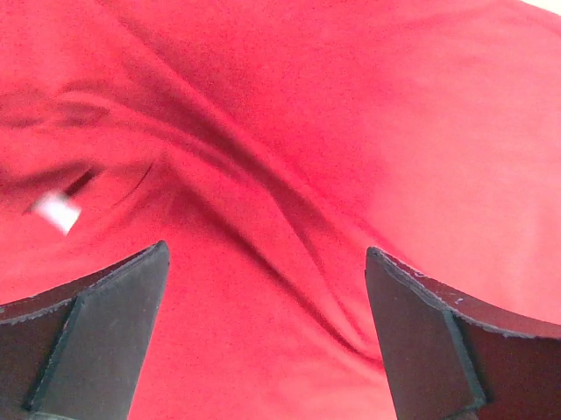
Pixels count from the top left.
Query: To bring the small white neck label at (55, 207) into line with the stationary gripper, toward which side of the picture should it be moved?
Result: right
Query: Is the small white neck label to the left or right of the red cloth at (273, 137) in the image?
Result: left
Query: With the small white neck label as the fixed target, is the red cloth at (273, 137) moved down or up in the image?
Result: down
